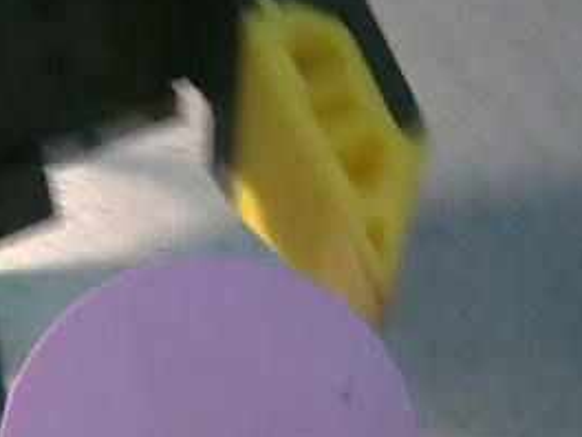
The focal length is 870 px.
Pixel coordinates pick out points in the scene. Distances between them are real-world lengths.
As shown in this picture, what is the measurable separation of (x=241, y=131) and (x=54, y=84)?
0.041 metres

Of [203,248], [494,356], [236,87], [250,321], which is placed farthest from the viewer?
[203,248]

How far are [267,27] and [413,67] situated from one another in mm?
383

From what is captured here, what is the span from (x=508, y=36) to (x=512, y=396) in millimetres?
245

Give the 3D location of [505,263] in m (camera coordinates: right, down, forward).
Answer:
(0.105, 0.023, 0.437)

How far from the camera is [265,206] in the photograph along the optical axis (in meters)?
0.187

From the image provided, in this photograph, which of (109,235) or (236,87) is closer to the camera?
(236,87)

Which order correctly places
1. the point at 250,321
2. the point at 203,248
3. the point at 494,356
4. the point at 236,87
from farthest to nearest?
the point at 203,248, the point at 494,356, the point at 236,87, the point at 250,321

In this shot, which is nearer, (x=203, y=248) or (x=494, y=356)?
(x=494, y=356)

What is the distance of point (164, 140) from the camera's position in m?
0.545

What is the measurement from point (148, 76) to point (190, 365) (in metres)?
0.133

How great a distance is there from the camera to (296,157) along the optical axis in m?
0.171

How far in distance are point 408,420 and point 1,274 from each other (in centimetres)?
45.4

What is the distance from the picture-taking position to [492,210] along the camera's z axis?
1.512 ft

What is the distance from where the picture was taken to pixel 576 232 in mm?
442

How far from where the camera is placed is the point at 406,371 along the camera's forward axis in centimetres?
40.6

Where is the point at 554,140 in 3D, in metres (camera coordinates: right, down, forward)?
(0.139, -0.040, 0.484)

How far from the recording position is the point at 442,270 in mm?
441

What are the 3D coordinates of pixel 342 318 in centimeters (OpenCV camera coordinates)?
(0.5, 1.0, 8.2)

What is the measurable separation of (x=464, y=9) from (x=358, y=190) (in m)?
0.428

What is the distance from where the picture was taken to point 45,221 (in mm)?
211

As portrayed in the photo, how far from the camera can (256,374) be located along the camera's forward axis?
0.260 ft
